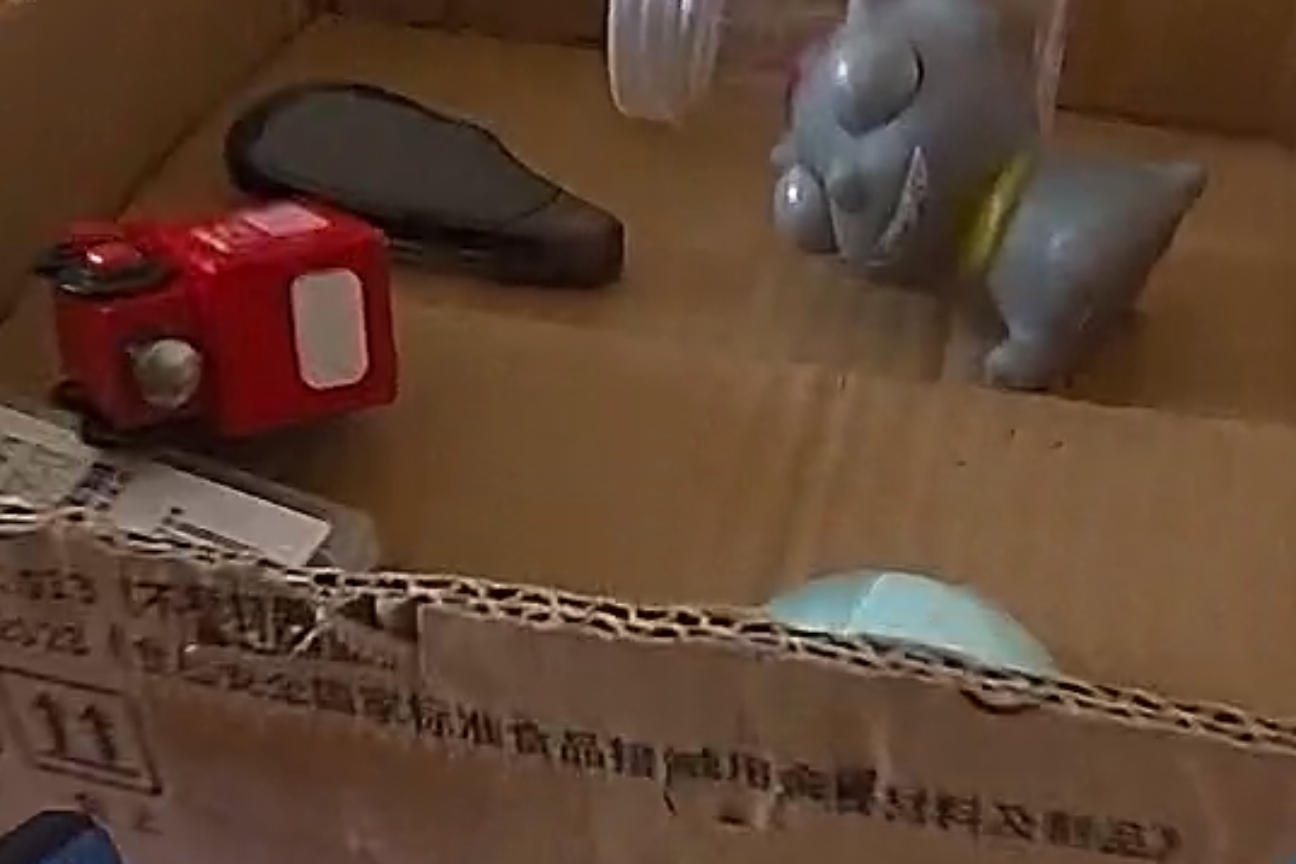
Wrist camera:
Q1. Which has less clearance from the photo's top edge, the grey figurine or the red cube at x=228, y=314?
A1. The grey figurine

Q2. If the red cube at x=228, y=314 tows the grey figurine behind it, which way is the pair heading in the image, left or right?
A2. Left

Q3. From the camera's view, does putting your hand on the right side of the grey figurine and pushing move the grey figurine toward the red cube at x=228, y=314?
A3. Yes

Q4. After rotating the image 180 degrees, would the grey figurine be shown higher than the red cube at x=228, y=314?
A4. No

